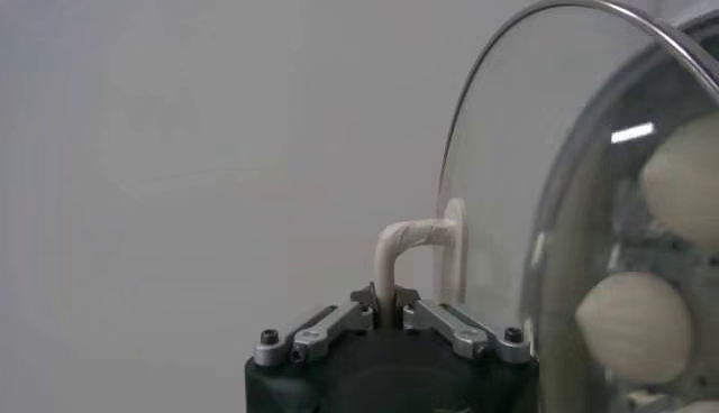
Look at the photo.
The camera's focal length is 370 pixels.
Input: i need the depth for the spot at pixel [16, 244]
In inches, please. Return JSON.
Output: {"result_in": 21.1}
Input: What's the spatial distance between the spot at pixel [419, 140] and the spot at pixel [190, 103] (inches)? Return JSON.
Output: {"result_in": 13.4}
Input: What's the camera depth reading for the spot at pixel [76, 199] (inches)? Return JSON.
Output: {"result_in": 21.2}
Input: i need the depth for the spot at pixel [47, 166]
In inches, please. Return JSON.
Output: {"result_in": 21.4}
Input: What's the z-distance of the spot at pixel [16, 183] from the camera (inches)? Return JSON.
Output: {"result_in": 21.4}
